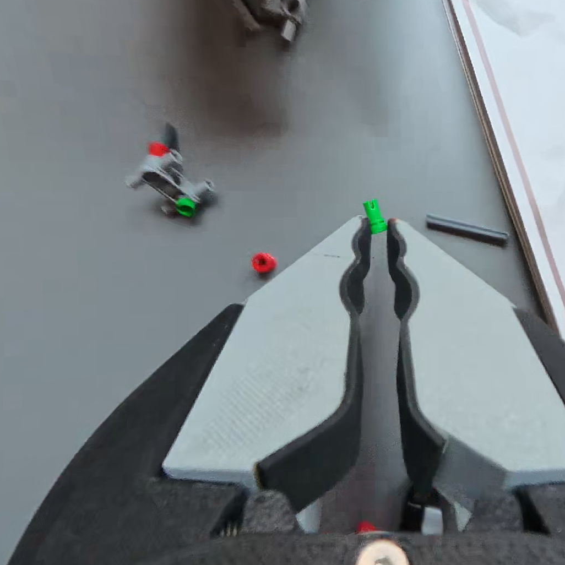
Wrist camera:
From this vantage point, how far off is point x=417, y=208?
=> About 166 millimetres
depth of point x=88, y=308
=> About 211 millimetres
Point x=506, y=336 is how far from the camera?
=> About 81 millimetres
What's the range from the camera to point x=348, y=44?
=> About 172 millimetres
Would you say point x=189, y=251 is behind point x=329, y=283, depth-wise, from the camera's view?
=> Yes
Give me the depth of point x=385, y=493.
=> About 173 millimetres
